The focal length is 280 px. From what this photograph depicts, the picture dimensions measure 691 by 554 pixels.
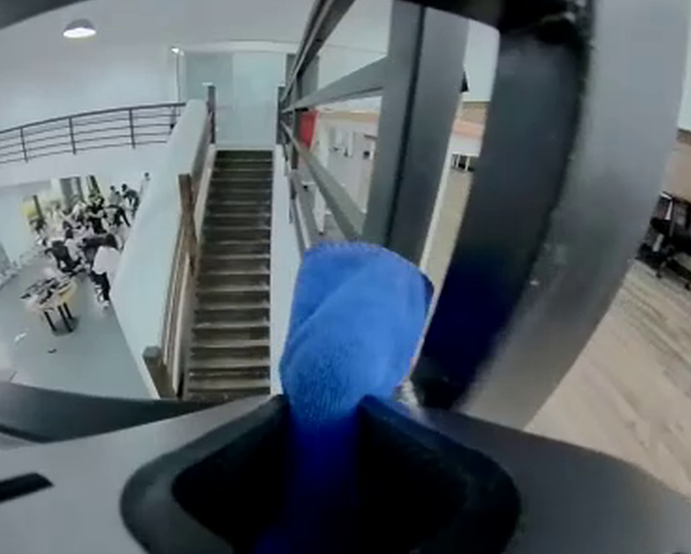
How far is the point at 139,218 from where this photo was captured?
2.464 metres

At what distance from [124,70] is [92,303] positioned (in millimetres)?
4882

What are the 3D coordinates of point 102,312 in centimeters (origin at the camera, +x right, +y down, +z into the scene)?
(-468.1, 77.4, 438.5)

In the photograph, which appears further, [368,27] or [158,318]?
[368,27]

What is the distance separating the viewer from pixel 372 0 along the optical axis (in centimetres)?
398.8

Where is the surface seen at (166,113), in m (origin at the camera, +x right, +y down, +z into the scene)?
(-3.649, -3.325, 4.586)

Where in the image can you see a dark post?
(545, 164)

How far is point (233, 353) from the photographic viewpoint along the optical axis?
144.82 inches

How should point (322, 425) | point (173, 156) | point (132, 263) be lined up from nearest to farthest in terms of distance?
1. point (322, 425)
2. point (132, 263)
3. point (173, 156)

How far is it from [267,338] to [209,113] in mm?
4407

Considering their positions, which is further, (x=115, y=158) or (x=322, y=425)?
(x=115, y=158)

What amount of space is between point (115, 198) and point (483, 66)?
32.570 feet

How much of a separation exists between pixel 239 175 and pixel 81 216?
6.359m

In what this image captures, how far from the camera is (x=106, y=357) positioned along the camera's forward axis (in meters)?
3.617

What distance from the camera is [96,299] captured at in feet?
15.182

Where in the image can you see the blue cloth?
[348,333]

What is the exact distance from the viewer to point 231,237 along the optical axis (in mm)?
4369

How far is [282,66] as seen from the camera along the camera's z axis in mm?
5841

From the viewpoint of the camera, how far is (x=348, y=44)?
4.462m
